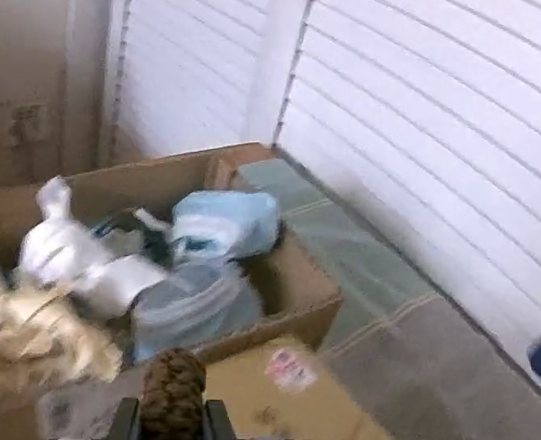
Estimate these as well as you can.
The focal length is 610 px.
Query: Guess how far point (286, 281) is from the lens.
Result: Point (286, 281) is at a depth of 0.347 metres.
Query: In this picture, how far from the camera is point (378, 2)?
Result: The range from the camera to point (378, 2) is 0.455 metres.
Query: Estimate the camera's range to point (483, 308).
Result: As far as I can tell, point (483, 308) is 0.431 metres from the camera.
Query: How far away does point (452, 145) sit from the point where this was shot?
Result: Relative to the camera, point (452, 145) sits at a depth of 0.431 metres.
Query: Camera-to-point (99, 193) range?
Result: Measured from the camera, point (99, 193) is 0.345 metres away.
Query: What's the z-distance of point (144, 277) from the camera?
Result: The distance between the lens and point (144, 277) is 0.288 metres.
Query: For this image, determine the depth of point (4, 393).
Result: Looking through the camera, point (4, 393) is about 0.244 metres away.
